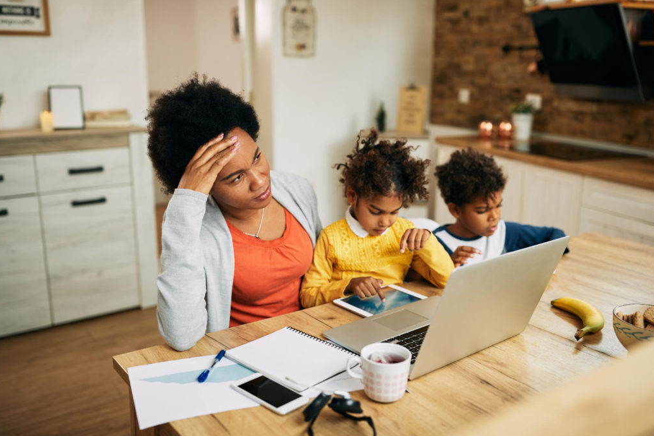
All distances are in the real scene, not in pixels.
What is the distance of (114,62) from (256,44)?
1410 mm

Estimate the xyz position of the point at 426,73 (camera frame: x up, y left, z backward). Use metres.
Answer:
(1.28, -0.89, -4.86)

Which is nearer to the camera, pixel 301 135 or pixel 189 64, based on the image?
pixel 301 135

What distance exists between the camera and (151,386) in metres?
1.03

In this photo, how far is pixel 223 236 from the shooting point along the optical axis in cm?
143

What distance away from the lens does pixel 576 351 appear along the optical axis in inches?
45.8

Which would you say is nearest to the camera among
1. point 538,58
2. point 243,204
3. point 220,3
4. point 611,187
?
point 243,204

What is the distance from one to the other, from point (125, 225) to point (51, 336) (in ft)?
2.33

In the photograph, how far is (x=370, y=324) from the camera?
1.27m

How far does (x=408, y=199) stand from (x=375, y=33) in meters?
3.26

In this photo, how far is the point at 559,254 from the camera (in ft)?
3.83

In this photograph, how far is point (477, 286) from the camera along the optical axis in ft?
3.29

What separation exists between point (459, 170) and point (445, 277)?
480 mm

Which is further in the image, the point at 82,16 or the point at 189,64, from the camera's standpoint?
the point at 189,64

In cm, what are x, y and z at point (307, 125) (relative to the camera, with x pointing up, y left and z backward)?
(74, 16, -437)

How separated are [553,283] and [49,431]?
1949 millimetres

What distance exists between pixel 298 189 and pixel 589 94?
104 inches

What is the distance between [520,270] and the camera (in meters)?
1.09

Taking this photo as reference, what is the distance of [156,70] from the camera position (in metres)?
5.95

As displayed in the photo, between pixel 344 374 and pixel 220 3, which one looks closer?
pixel 344 374

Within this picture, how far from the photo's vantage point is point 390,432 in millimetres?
873

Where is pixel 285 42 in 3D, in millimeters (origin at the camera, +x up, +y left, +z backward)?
(1325, 310, -4127)

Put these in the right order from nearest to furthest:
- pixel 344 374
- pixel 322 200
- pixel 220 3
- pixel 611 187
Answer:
pixel 344 374, pixel 611 187, pixel 322 200, pixel 220 3
